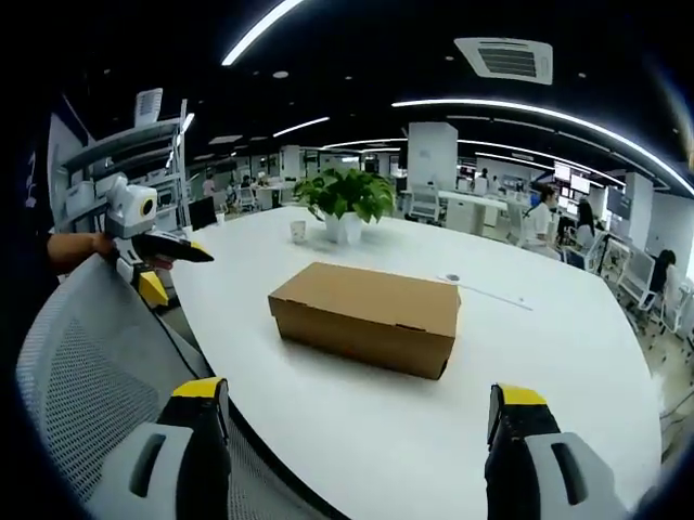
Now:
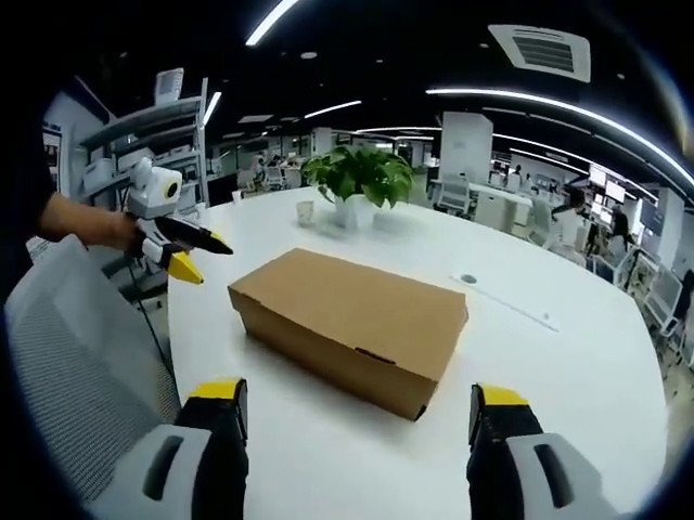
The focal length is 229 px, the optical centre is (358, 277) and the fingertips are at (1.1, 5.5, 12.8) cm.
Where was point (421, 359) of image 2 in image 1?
[440, 327]
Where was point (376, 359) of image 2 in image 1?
[411, 329]
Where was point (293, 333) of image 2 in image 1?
[328, 325]
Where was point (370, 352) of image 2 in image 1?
[406, 325]
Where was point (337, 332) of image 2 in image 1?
[376, 316]
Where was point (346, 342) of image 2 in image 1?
[385, 322]
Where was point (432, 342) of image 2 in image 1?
[444, 317]
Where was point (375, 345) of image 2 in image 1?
[405, 321]
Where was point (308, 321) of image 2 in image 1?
[351, 312]
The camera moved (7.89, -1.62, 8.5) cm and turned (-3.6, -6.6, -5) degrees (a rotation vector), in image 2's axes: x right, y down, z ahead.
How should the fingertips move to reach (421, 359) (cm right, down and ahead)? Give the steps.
Same point in image 1: (440, 327)
Lens distortion: small
Without the rotation = (440, 327) rotated by (3.6, 6.6, 5) degrees = (466, 322)
Shift in x = 466 - 421 = 45 px
Pixels from centre = 466 - 358 = 108 px
Depth = (focal length · move right - pixels from centre · move ahead) / shift = (229 · 7.89 - 108 · 8.5) / 45 = (1806.81 - 918) / 45 = 888.81 / 45 = 19.8 cm
Right of the camera ≈ 5.8 cm
Down from the camera ≈ 7.6 cm
Offset = (right, down, depth) - fingertips = (5.8, 7.6, 19.8) - (1.1, 5.5, 12.8) = (4.7, 2.1, 7.0) cm
Between the fingers? no
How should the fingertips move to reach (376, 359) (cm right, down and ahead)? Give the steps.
Same point in image 1: (411, 329)
Lens distortion: small
Without the rotation = (411, 329) rotated by (3.6, 6.6, 5) degrees = (434, 321)
Shift in x = 434 - 376 = 58 px
Pixels from centre = 434 - 358 = 76 px
Depth = (focal length · move right - pixels from centre · move ahead) / shift = (229 · 7.89 - 76 · 8.5) / 58 = (1806.81 - 646) / 58 = 1160.81 / 58 = 20.0 cm
Right of the camera ≈ 1.7 cm
Down from the camera ≈ 7.4 cm
Offset = (right, down, depth) - fingertips = (1.7, 7.4, 20.0) - (1.1, 5.5, 12.8) = (0.6, 1.9, 7.2) cm
Between the fingers? no
